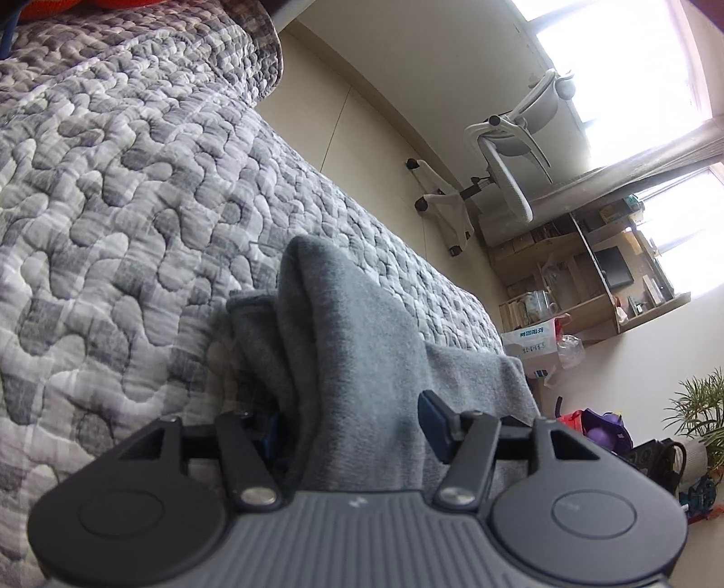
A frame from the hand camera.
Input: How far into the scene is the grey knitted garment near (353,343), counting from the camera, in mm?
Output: 129mm
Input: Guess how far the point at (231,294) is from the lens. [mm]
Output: 157mm
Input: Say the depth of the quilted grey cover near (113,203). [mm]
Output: 120mm
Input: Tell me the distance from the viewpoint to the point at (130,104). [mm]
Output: 139mm
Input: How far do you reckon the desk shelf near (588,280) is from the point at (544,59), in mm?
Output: 1497mm
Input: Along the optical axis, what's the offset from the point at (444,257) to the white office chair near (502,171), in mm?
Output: -231mm
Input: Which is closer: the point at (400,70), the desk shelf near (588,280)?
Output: The point at (400,70)
